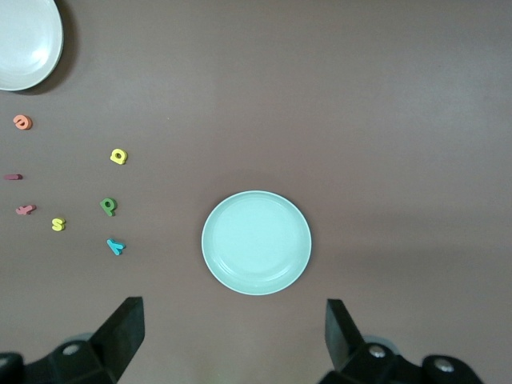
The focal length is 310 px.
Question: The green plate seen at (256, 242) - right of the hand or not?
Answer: Yes.

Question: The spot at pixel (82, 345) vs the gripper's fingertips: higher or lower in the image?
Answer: Lower.

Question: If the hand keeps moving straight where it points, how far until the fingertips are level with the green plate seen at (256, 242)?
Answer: Approx. 41 cm.

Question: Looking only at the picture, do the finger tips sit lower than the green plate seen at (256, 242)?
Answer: Yes.

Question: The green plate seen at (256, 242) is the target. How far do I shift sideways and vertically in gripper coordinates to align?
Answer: Right: 1 cm; down: 8 cm.

